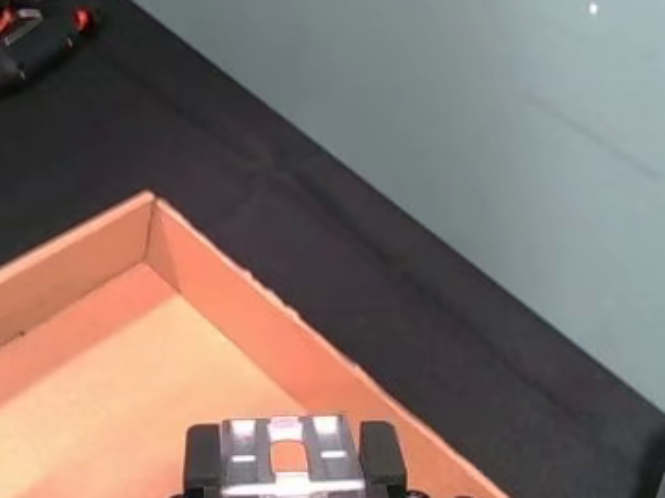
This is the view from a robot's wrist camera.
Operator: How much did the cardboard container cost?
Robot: Can't tell from the photo.
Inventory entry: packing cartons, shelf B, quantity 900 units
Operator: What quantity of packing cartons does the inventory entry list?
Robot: 900 units
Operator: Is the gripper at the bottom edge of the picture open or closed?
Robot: I can't tell for sure, because only part of the gripper is in view.
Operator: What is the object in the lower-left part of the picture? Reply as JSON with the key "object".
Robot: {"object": "open cardboard box"}
Operator: What's the camera's distance to the box floor @ <106, 391>? (in millimetres) Digits only.
Robot: 278
